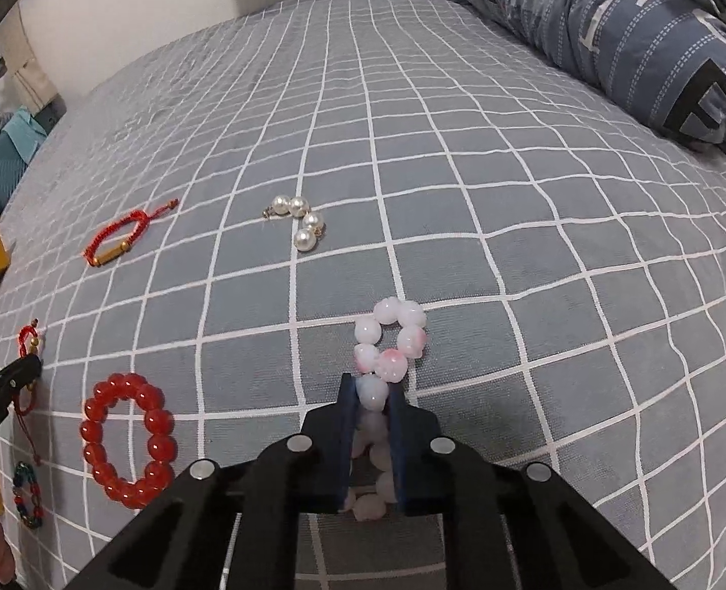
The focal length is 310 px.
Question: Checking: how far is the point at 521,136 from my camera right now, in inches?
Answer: ~7.8 in.

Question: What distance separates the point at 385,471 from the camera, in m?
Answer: ~0.103 m.

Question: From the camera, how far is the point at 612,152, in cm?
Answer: ~17.5 cm.

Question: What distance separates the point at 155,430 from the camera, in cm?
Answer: ~11.3 cm.

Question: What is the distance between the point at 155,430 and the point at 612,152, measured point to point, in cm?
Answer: ~35.4 cm.

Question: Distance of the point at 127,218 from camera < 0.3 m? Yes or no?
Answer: Yes.

